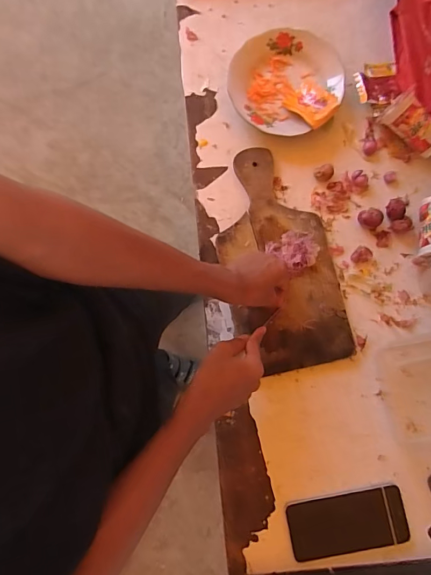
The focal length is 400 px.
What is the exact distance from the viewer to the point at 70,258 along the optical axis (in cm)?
32.4

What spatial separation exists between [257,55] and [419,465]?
0.68 meters

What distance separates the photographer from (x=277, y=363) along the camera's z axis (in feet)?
1.95

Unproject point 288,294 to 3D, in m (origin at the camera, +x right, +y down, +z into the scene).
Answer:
(0.110, 0.010, 0.610)

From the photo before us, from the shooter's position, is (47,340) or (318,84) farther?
(318,84)

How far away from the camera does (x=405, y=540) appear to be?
1.812ft

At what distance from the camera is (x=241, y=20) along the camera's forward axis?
2.284 feet

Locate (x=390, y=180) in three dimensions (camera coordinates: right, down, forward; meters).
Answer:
(0.281, -0.172, 0.647)

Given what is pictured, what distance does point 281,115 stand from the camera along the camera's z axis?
0.66 metres

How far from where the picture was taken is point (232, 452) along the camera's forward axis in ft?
1.92

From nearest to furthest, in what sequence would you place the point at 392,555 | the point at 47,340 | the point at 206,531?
1. the point at 47,340
2. the point at 392,555
3. the point at 206,531

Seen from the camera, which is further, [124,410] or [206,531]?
[206,531]

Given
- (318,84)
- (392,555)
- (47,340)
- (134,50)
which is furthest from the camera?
(134,50)

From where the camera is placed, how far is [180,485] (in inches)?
51.45

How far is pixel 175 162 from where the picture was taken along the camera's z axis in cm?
145.9

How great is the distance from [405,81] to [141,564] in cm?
146.8

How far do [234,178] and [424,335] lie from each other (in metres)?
0.38

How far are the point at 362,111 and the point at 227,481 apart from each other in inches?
24.20

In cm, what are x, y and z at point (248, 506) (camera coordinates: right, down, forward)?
(4.6, 31.1, 57.3)

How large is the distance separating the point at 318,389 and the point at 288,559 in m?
0.23

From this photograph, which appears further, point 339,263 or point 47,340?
point 339,263

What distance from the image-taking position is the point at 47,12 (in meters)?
1.65

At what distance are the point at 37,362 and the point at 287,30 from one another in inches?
24.98
